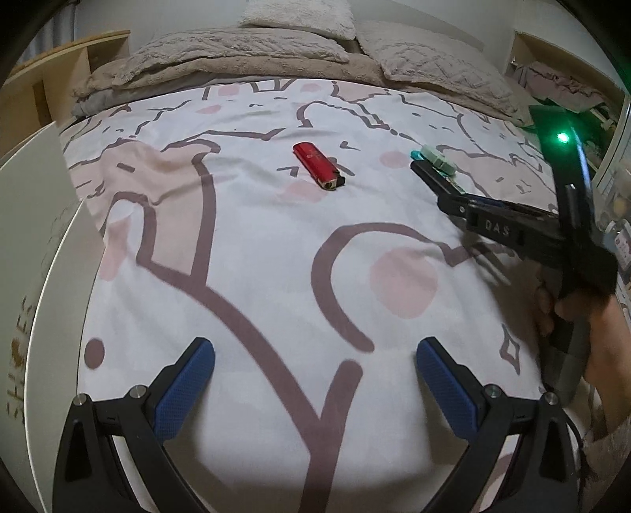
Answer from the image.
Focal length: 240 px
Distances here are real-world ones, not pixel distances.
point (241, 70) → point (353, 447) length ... 71.9 cm
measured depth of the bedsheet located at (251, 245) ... 15.1 cm
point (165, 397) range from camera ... 6.2 cm
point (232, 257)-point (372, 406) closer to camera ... Point (372, 406)
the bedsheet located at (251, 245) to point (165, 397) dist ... 10.7 cm
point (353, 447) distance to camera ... 8.5 cm
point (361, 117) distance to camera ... 30.3 cm
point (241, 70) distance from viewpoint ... 44.3 cm
